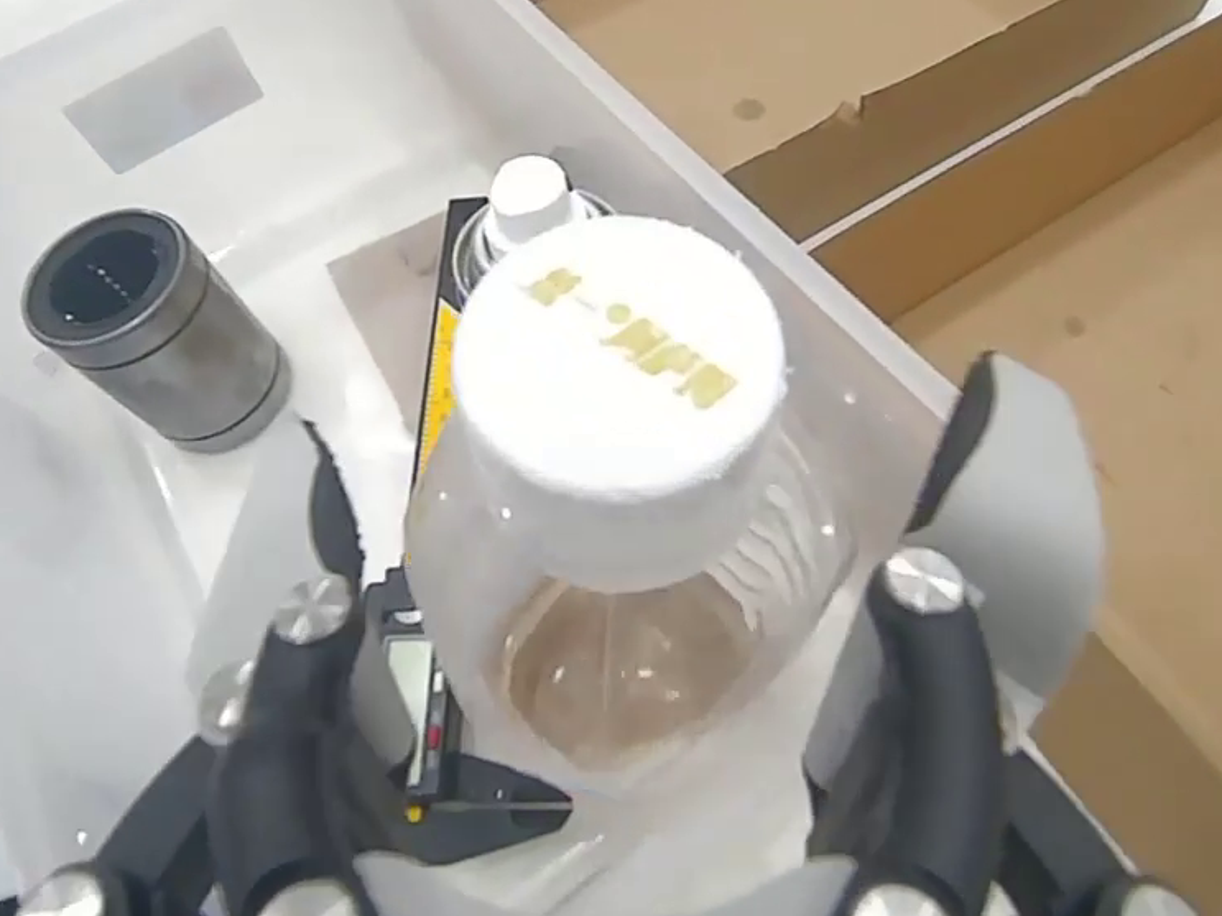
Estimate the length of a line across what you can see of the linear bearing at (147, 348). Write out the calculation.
Real size ≈ 5.0 cm
Edges: (109, 395), (213, 268)
Apparent size = √((213 − 109)² + (395 − 268)²) = 164 px
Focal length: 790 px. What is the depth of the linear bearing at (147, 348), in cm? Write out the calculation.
Depth = focal length × real size ÷ apparent size = 790 × 5.0 ÷ 164 = 24.1 cm
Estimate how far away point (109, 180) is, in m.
0.286
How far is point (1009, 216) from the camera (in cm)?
27.9
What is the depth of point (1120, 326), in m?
0.282
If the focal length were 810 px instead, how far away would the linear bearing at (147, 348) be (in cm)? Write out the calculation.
Depth = focal length × real size ÷ apparent size = 810 × 5.0 ÷ 164 = 24.7 cm
